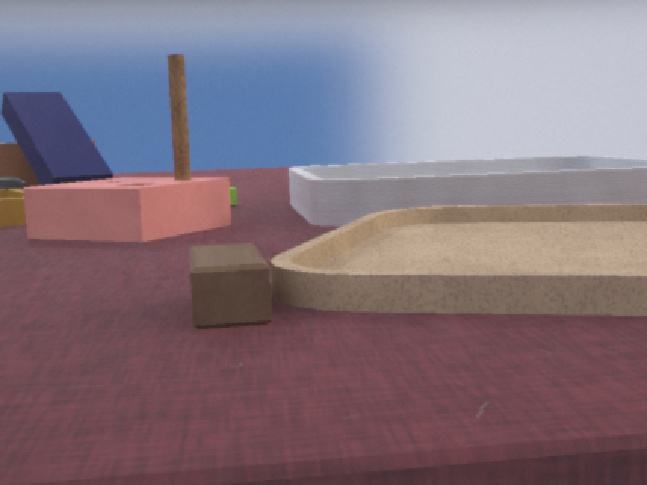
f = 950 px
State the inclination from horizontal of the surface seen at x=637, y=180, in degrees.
90 degrees
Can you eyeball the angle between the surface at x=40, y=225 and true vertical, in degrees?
0 degrees
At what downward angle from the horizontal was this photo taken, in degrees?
7 degrees
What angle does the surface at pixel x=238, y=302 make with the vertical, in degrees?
0 degrees
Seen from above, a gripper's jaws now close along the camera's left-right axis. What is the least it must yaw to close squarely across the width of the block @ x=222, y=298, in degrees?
8 degrees
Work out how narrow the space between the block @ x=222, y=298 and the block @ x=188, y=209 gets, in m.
0.165 m
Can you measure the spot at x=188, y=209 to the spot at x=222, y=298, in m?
0.244 m
